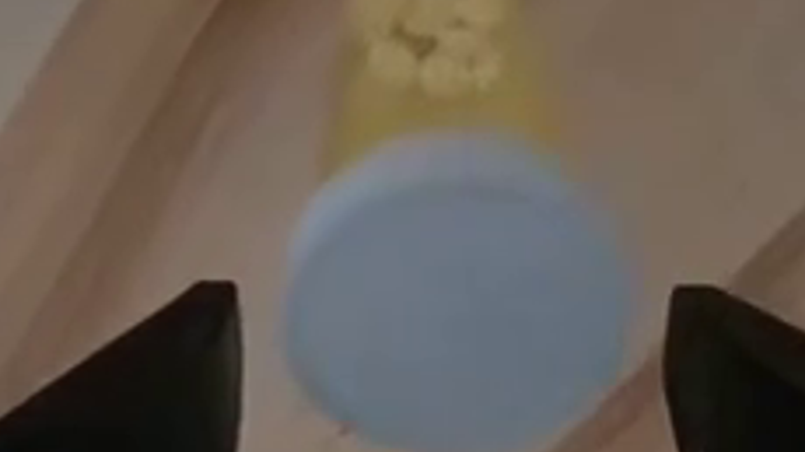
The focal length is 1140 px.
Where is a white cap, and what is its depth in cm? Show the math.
Location: (463, 289)
Endpoints: (288, 296), (628, 296)
Apparent span = 628 − 288 = 340 px
Actual span ≈ 2.4 cm
Distance = focal length × actual span ÷ apparent span = 1140 × 2.4 ÷ 340 = 8.0 cm
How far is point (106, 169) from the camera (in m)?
0.147
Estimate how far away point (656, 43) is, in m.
0.138
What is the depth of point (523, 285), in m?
0.080
